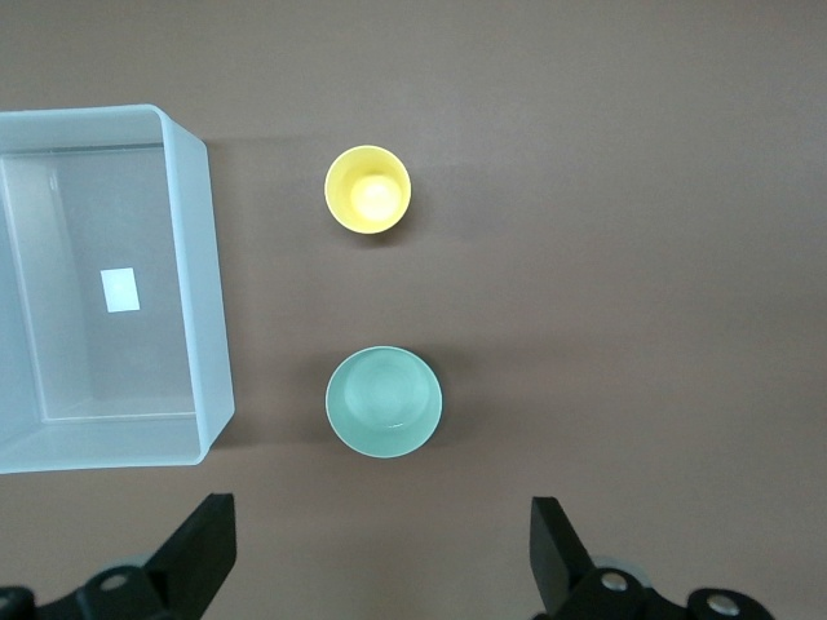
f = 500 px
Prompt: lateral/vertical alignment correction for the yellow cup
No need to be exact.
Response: left: 4 cm, then up: 17 cm

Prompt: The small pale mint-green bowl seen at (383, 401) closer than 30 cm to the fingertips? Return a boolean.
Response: false

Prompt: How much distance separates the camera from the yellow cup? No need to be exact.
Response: 52 cm

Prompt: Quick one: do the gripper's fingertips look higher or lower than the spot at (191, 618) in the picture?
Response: higher

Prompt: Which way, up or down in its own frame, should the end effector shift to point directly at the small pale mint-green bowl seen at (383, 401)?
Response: down

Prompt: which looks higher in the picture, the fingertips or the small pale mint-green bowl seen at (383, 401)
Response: the small pale mint-green bowl seen at (383, 401)

